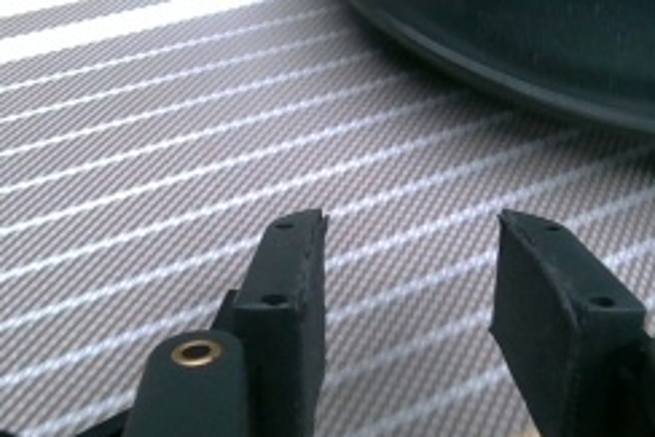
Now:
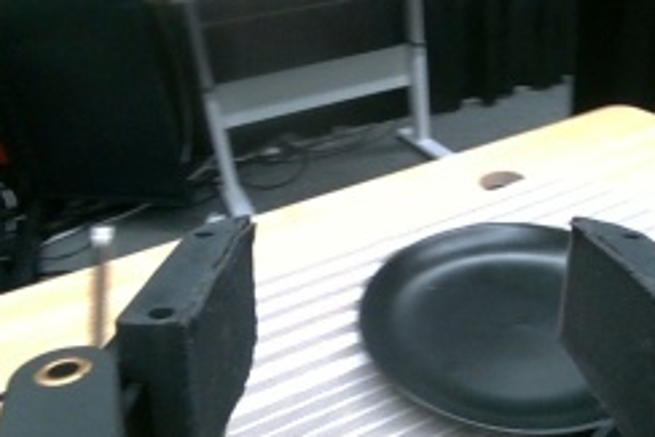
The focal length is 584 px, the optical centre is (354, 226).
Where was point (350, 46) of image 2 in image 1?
out of view
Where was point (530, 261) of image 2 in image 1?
out of view
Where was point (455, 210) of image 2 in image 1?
out of view
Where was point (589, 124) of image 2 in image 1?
out of view
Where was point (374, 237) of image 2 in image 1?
out of view
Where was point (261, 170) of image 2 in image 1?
out of view
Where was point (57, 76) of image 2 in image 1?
out of view
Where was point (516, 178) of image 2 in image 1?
out of view
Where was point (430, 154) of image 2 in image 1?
out of view
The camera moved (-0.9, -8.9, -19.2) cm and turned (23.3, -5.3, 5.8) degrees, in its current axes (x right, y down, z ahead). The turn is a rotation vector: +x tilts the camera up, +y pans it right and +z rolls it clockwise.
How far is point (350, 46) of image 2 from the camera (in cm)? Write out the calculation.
Same point in image 1: out of view, so can't triangulate
Estimated depth ≈ 210.9 cm
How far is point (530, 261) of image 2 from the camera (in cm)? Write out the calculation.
Same point in image 1: out of view, so can't triangulate
Estimated depth ≈ 46.0 cm
